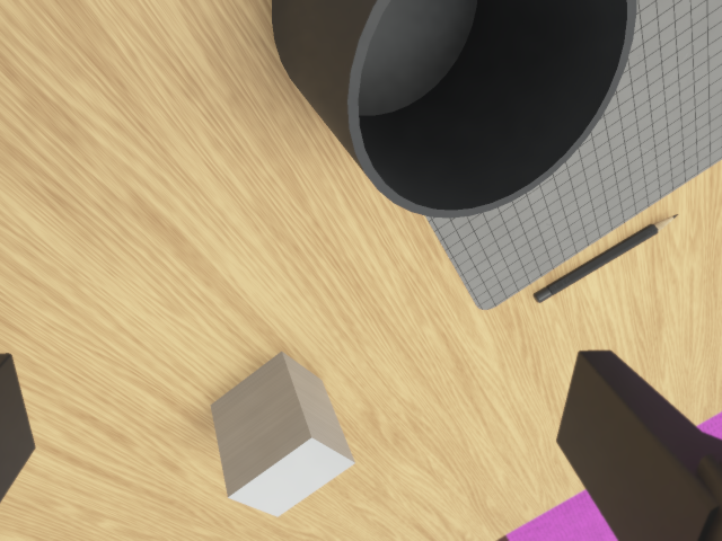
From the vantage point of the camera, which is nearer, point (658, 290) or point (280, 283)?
point (280, 283)

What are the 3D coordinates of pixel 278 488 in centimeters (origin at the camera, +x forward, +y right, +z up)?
(29.0, -4.6, -11.9)

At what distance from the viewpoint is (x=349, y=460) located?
0.978 feet

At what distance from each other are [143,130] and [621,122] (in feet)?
0.815

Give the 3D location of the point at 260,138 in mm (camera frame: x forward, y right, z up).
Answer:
(232, -44, 58)

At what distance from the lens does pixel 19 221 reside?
0.214 meters

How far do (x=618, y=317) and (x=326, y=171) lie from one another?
0.290 m

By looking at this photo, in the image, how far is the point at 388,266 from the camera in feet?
1.008

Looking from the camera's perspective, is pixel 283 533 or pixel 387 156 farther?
pixel 283 533

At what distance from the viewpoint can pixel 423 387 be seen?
1.291 feet

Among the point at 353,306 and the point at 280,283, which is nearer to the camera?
the point at 280,283

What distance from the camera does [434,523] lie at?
0.549m

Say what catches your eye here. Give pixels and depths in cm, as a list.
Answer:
- block (279,436): 28.3 cm
- mug (456,89): 23.2 cm
- pencil (600,259): 36.6 cm

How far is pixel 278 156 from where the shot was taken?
240 millimetres

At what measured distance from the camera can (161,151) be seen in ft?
0.720

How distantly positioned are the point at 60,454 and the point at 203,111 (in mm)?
225

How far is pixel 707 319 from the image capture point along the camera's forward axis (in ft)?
1.586

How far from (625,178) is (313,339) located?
0.692 feet
